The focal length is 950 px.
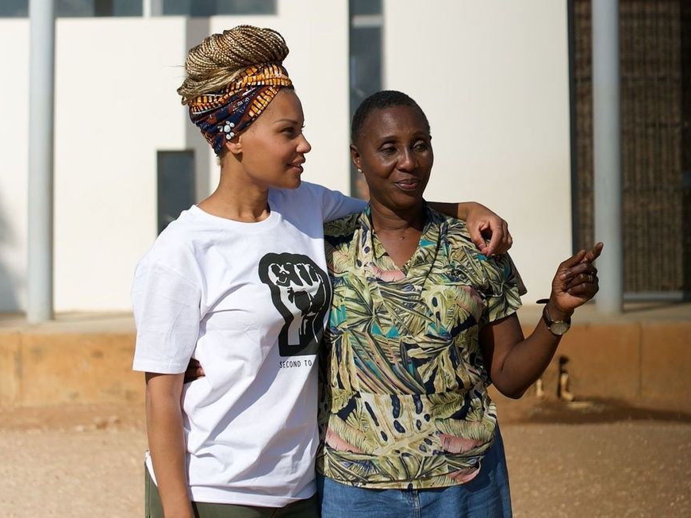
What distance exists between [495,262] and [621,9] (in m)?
8.89

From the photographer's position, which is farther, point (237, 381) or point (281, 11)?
point (281, 11)

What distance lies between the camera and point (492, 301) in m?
2.36

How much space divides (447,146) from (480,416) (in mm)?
8131

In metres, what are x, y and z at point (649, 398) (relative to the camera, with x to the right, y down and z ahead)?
(2.44, 1.12, 7.61)

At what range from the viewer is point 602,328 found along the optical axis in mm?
7611

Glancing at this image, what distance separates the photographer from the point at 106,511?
521 cm

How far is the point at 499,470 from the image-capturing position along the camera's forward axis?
2336mm

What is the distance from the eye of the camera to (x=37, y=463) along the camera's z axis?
6.27 metres

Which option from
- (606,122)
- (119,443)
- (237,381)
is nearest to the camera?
(237,381)

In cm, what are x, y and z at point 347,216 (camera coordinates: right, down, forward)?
(0, -11, 257)

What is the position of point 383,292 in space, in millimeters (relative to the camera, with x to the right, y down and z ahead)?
(92, 81, 2293)

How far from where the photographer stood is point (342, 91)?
1018cm

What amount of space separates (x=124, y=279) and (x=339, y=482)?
28.3 feet

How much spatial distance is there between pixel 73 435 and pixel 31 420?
695mm

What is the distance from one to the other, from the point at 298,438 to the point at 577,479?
3774 millimetres

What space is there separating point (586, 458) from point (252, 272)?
14.6 ft

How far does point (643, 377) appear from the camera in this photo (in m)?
7.62

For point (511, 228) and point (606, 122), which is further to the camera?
point (511, 228)

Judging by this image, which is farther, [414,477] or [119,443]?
[119,443]

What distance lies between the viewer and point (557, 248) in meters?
10.3

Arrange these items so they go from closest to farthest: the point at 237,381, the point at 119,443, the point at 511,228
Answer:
the point at 237,381
the point at 119,443
the point at 511,228

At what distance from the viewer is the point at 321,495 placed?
7.61ft
